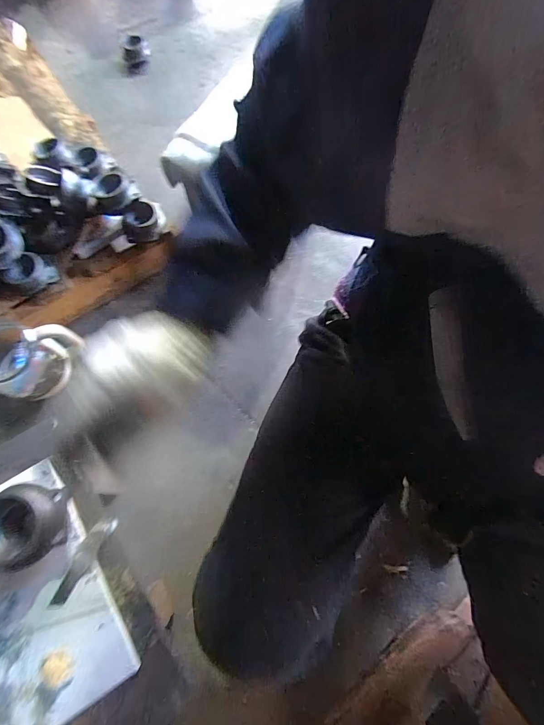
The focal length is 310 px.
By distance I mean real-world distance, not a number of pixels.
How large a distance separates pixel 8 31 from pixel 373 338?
178.8 centimetres

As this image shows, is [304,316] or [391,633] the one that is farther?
[304,316]

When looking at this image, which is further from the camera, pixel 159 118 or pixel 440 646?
pixel 159 118

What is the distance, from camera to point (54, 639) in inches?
13.83

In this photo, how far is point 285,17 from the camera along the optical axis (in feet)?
0.73

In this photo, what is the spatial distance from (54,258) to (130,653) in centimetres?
79.9

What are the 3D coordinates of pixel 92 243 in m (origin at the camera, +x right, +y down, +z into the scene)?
(-0.450, -0.288, 0.770)

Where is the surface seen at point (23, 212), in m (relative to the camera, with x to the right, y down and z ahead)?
(-0.579, -0.342, 0.711)

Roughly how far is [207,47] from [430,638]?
2090 millimetres

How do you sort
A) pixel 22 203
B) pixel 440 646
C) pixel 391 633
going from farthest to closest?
pixel 22 203, pixel 391 633, pixel 440 646

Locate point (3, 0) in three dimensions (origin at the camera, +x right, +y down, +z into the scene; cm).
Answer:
(-123.6, -164.5, 146.0)

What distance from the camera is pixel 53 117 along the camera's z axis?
96.3 cm

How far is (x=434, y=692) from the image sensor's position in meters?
0.48

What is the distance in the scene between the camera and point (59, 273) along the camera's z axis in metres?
0.74

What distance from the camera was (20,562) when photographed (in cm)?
34.9

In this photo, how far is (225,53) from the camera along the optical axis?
55.53 inches

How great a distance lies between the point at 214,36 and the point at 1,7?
1005 mm

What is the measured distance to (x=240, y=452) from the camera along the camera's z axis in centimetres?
71.8

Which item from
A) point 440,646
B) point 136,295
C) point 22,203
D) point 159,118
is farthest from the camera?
point 159,118

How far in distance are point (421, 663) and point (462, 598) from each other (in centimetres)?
19.2

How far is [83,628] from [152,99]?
1.63 meters

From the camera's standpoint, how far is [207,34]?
1.46m

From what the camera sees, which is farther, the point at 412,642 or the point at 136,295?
the point at 136,295
